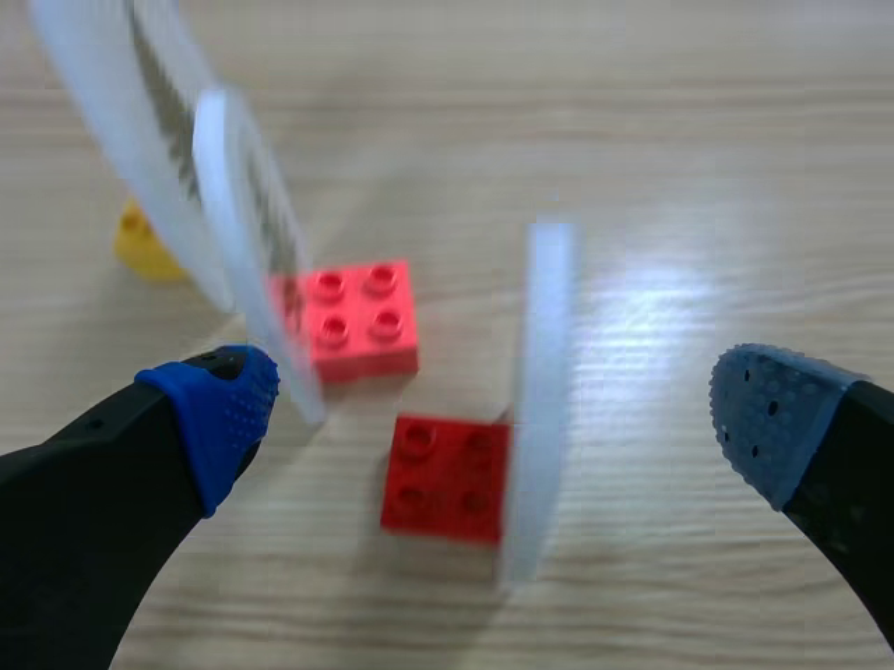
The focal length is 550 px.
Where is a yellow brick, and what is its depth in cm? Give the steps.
Location: (147, 254)
Edges: (119, 219), (164, 283)
Apparent span = √((164 - 119)² + (283 - 219)²) = 78 px
Actual span ≈ 2.6 cm
Depth = focal length × actual span / apparent span = 550 × 2.6 / 78 = 18.3 cm
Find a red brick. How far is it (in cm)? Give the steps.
Location: (447, 479)
Edges: (439, 537), (452, 419)
Apparent span = √((452 - 439)² + (537 - 419)²) = 119 px
Actual span ≈ 3.2 cm
Depth = focal length × actual span / apparent span = 550 × 3.2 / 119 = 14.8 cm
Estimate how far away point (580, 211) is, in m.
0.216
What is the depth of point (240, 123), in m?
0.116
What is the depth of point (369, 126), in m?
0.236
